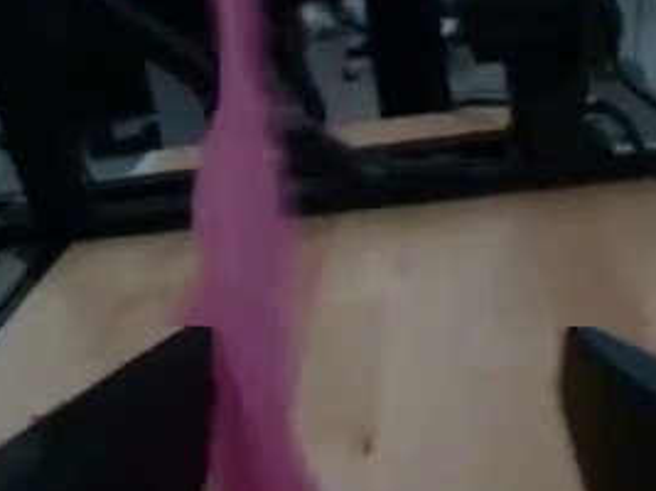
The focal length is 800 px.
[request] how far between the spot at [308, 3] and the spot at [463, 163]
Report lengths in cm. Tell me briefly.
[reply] From the spot at [308, 3] to the spot at [463, 163] it is 45.6 centimeters.
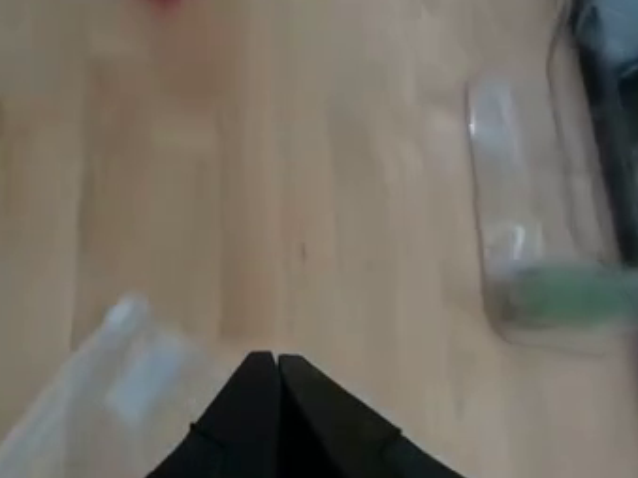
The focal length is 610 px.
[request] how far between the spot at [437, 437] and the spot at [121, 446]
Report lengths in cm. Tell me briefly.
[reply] From the spot at [437, 437] to the spot at [121, 446] it is 21.3 centimeters.
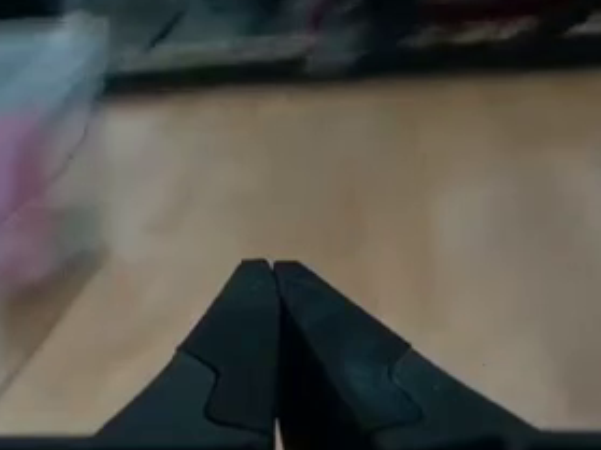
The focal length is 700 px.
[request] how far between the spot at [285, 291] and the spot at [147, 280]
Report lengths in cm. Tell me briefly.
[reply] From the spot at [285, 291] to the spot at [147, 280] it is 34.2 centimeters.
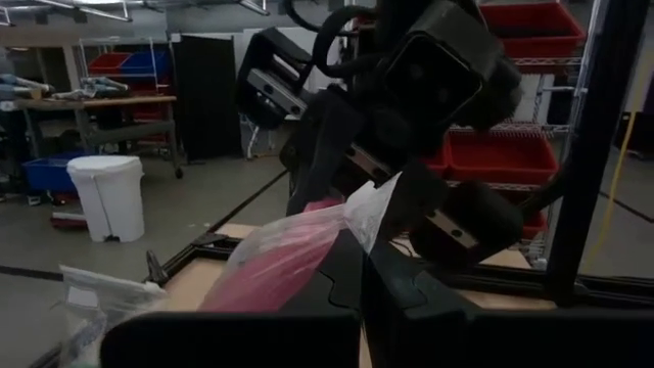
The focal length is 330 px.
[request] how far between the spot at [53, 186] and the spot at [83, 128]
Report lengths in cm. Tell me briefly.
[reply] From the spot at [53, 186] to the spot at [83, 128] it is 60.8 centimeters.
